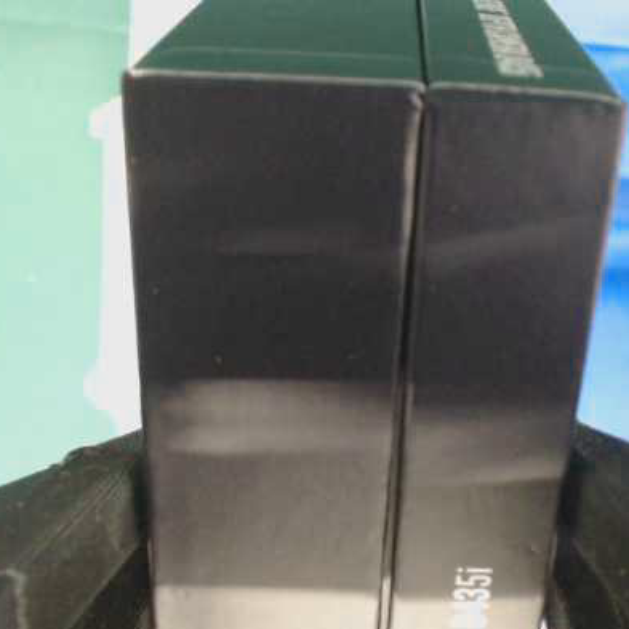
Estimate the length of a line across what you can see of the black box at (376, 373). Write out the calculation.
Real size ≈ 4.8 cm
Endpoints: (141, 373), (581, 373)
Size in pixels = 581 − 141 = 440 px
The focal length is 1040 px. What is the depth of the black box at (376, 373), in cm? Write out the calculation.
Distance from the camera = focal length × real size ÷ size in pixels = 1040 × 4.8 ÷ 440 = 11.3 cm
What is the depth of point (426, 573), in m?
0.128
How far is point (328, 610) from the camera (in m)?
0.130
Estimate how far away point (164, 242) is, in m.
0.104
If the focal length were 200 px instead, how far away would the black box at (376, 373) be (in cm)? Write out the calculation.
Distance from the camera = focal length × real size ÷ size in pixels = 200 × 4.8 ÷ 440 = 2.2 cm
